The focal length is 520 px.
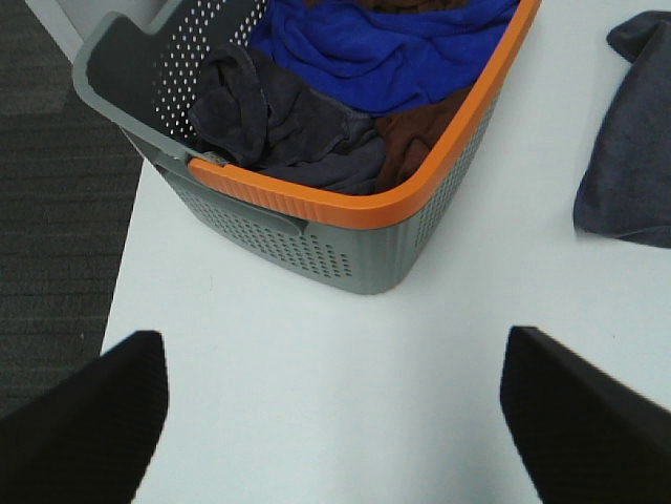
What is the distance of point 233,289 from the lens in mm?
484

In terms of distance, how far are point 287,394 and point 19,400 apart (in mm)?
1039

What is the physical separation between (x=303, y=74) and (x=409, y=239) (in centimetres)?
23.3

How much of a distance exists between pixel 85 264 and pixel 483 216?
3.743ft

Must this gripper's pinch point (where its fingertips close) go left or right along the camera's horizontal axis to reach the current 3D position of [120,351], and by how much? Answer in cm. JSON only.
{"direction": "left", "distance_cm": 4.2}

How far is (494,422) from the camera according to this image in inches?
16.15

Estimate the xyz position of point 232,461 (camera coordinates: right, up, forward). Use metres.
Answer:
(-0.081, -0.186, 0.417)

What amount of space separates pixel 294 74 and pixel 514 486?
0.404m

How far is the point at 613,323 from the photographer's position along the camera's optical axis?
436 mm

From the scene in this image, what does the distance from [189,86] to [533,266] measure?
13.73 inches

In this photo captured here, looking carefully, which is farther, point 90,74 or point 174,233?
point 174,233

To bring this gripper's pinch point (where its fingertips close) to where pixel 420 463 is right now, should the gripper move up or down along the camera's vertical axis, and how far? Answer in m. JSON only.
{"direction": "down", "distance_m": 0.149}

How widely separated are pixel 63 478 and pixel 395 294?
1.315ft

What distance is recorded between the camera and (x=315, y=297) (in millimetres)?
472

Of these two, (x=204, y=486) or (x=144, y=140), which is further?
(x=204, y=486)

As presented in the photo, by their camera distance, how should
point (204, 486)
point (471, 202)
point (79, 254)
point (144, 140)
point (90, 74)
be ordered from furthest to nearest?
point (79, 254)
point (471, 202)
point (204, 486)
point (90, 74)
point (144, 140)

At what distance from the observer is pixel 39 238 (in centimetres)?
137.9

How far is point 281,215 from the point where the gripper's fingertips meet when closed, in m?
0.210

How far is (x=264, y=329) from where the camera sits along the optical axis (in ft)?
1.522

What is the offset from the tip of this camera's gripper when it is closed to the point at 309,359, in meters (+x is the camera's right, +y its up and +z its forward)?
(-0.020, -0.081, 0.327)

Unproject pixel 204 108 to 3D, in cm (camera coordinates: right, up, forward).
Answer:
(-11.4, 10.6, 45.9)

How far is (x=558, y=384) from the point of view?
0.096m

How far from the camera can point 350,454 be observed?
0.410m

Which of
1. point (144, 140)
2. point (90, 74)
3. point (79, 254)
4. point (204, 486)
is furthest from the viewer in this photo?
point (79, 254)

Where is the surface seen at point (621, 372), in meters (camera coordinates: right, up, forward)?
(0.231, -0.115, 0.419)

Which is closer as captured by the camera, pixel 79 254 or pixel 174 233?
pixel 174 233

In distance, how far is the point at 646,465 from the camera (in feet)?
0.234
